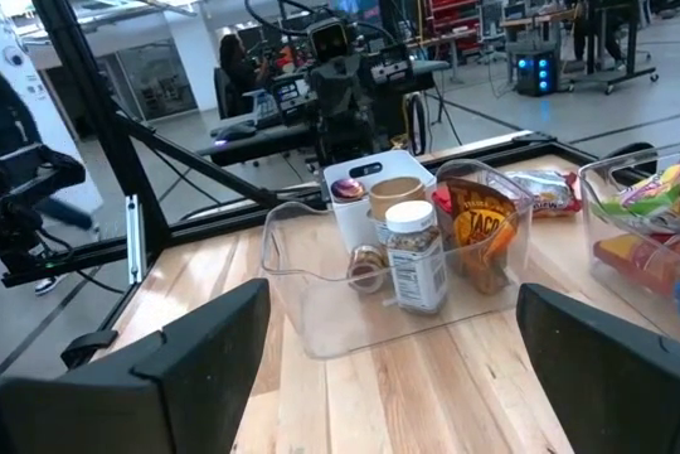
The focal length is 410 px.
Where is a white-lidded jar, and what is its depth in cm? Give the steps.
Location: (414, 247)
Endpoints: (406, 202), (426, 312)
Apparent size = √((426 - 406)² + (312 - 202)²) = 112 px
Actual size ≈ 10.5 cm
Distance from the camera = focal length × actual size / apparent size = 410 × 10.5 / 112 = 38.4 cm
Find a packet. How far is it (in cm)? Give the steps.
Location: (485, 208)
Endpoints: (479, 183), (493, 292)
Apparent size = √((493 - 479)² + (292 - 183)²) = 110 px
Actual size ≈ 10.4 cm
Distance from the camera = focal length × actual size / apparent size = 410 × 10.4 / 110 = 38.8 cm
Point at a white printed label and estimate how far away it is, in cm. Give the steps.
Location: (421, 275)
Endpoints: (394, 283), (445, 272)
Apparent size = √((445 - 394)² + (283 - 272)²) = 52 px
Actual size ≈ 4.7 cm
Distance from the camera = focal length × actual size / apparent size = 410 × 4.7 / 52 = 37.1 cm
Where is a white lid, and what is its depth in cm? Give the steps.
Location: (412, 215)
Endpoints: (385, 216), (433, 216)
Apparent size = 433 - 385 = 48 px
Actual size ≈ 4.4 cm
Distance from the camera = focal length × actual size / apparent size = 410 × 4.4 / 48 = 37.6 cm
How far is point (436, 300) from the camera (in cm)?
38.1
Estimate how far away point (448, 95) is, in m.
4.95
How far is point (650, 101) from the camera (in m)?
3.72
